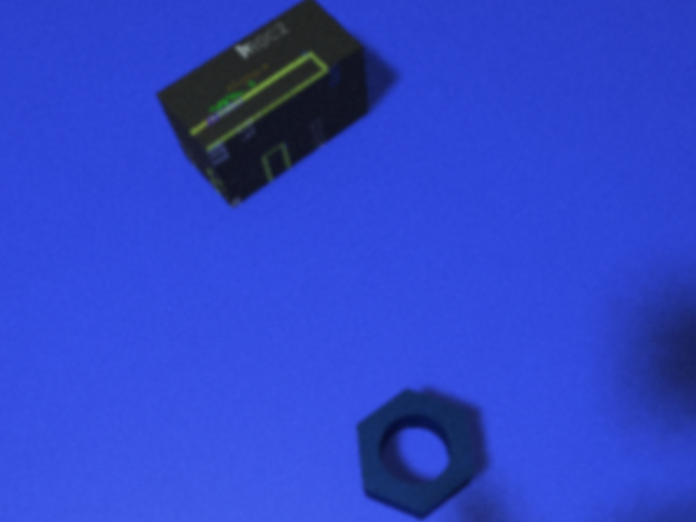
[INFO] the spot at <531, 304> depth: 29.3 centimetres
[INFO] camera range gap the spot at <210, 22> over the spot at <613, 346>: 8.8 centimetres
[INFO] depth at the nut at <427, 420>: 26.1 centimetres
